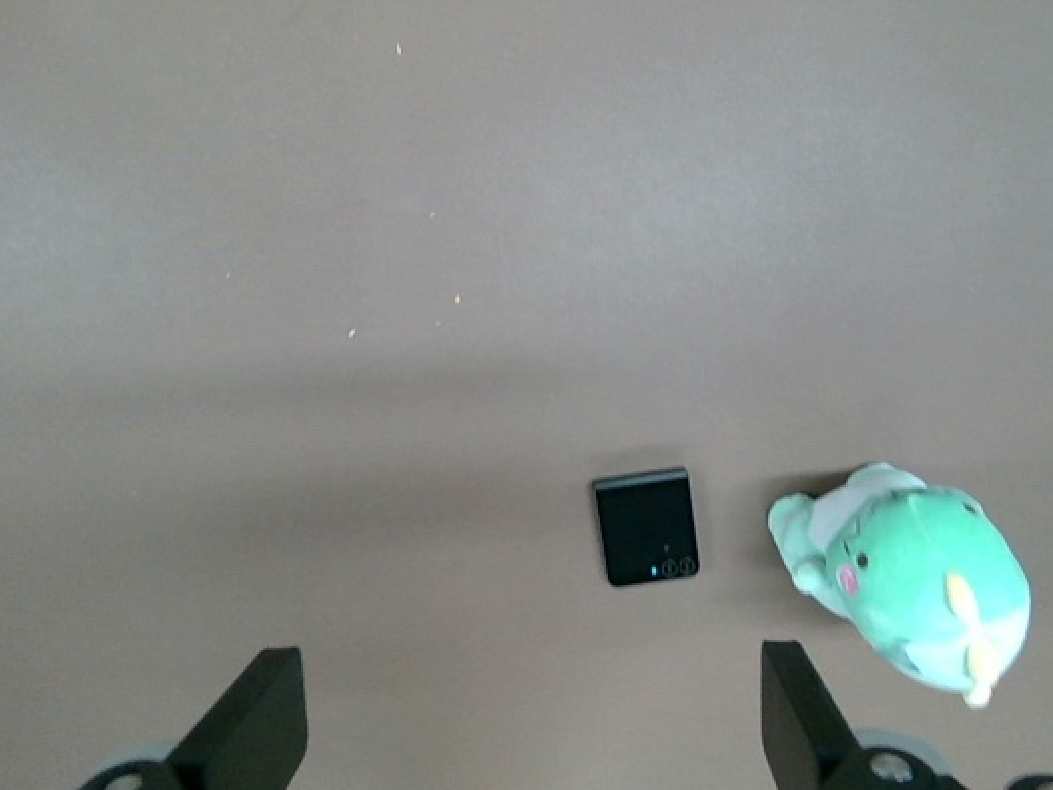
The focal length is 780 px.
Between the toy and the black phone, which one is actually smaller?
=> The black phone.
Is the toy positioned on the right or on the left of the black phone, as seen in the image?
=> Right.
